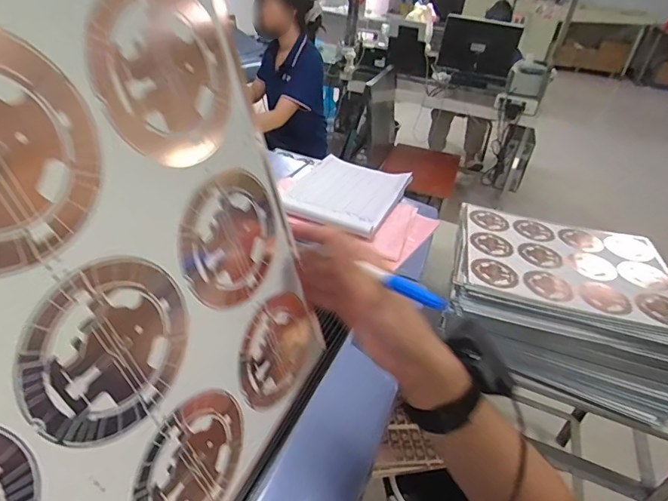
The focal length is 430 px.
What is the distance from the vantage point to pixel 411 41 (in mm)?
2430

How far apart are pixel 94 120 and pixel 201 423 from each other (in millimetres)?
190

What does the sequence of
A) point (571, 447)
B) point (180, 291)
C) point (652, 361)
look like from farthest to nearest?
1. point (571, 447)
2. point (652, 361)
3. point (180, 291)

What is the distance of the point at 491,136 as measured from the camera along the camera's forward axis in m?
2.72

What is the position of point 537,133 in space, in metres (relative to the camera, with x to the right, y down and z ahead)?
(1.225, -0.710, 2.645)

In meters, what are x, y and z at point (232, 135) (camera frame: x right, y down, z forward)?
(-0.065, -0.073, 0.273)

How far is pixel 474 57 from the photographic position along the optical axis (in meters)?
2.54

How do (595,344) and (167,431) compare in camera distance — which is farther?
(595,344)

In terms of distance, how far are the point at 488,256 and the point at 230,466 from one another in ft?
2.33

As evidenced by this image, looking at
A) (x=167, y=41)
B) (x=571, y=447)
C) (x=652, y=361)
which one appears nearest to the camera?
(x=167, y=41)

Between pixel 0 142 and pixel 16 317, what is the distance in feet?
0.23

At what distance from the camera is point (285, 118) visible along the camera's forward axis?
1.78 metres

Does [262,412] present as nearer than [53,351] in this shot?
No

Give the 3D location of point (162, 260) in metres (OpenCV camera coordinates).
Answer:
(-0.095, 0.006, 0.235)

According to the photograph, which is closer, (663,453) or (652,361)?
(652,361)

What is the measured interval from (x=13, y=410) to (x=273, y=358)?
18.9 centimetres

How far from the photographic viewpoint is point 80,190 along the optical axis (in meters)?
0.19

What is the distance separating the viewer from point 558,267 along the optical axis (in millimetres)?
883

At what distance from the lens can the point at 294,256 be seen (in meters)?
0.35

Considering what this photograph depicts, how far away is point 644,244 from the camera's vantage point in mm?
966

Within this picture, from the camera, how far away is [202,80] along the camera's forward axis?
9.69 inches

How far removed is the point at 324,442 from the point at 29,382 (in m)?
0.38

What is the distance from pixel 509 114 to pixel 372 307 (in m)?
2.59
